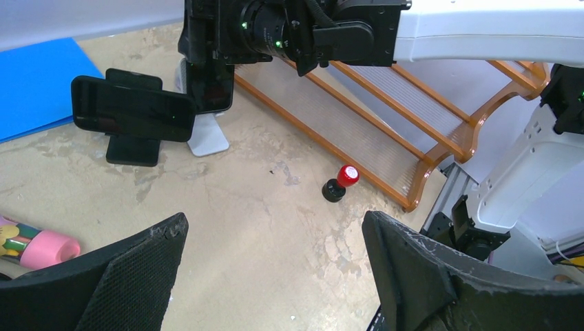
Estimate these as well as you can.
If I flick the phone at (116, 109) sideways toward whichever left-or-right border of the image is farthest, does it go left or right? right
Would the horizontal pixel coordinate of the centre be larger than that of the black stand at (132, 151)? yes
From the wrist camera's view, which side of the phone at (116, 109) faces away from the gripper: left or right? left
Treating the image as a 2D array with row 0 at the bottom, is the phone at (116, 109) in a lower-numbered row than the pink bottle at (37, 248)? no
